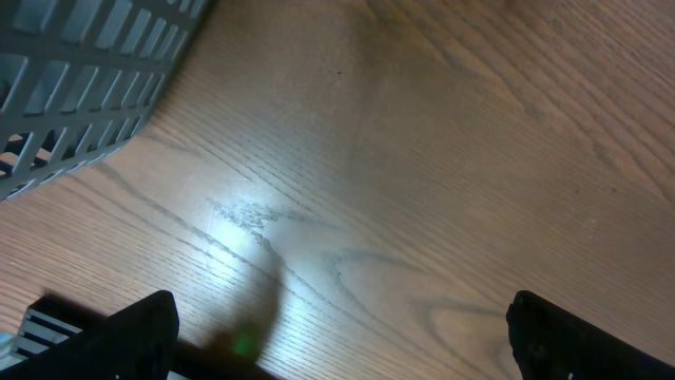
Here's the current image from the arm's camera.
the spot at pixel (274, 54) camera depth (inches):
12
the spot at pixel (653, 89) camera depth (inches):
13
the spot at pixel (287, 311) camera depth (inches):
14
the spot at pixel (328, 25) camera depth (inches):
12
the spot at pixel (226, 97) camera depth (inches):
12
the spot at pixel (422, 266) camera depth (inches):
14
